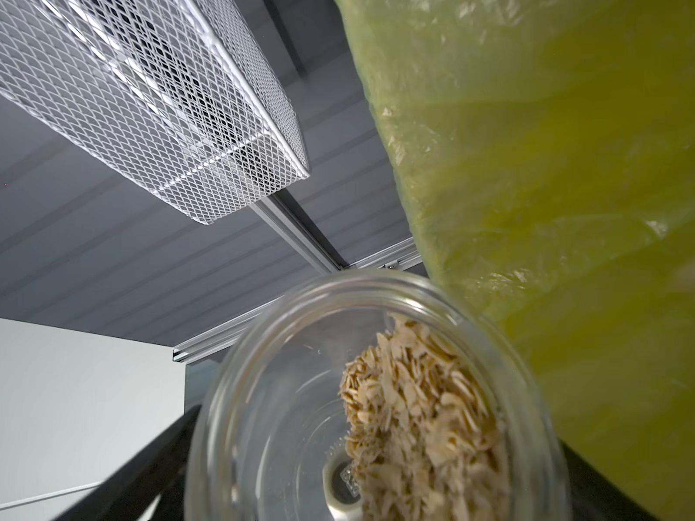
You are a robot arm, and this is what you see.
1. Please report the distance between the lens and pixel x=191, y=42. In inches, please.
Looks like 6 inches.
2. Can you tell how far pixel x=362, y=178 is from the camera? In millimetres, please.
About 449 millimetres.
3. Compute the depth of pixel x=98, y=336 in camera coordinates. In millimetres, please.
Maybe 624 millimetres.
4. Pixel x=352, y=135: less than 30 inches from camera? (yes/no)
Yes.
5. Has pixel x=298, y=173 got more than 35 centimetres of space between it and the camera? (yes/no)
No.
